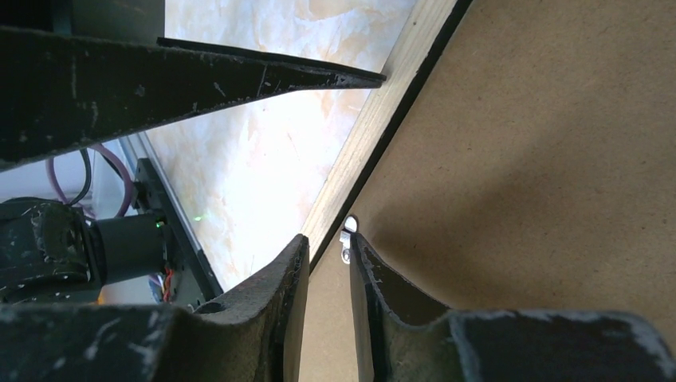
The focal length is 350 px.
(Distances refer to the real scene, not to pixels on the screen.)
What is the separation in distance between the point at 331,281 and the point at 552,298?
0.337 feet

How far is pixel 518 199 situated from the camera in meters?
0.11

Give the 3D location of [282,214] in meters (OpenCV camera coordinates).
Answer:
(-0.036, 0.014, 0.222)

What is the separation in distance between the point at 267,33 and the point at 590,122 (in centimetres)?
18.2

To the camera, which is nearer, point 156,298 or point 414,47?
point 414,47

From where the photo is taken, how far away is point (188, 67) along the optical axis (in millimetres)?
76

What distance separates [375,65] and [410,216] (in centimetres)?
7.1

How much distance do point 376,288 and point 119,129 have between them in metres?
0.07

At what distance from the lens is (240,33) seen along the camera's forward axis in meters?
0.23

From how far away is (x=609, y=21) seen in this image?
3.50 inches

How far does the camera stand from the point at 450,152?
0.406 ft

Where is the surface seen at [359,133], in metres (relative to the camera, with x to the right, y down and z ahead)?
(0.009, -0.025, 0.143)

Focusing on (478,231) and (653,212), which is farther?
(478,231)

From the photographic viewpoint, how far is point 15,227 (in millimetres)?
257

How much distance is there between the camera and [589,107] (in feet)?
0.31

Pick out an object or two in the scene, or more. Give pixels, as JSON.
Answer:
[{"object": "small silver clip", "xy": [347, 235]}]

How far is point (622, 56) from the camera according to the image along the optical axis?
0.09 m

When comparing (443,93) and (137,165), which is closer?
(443,93)
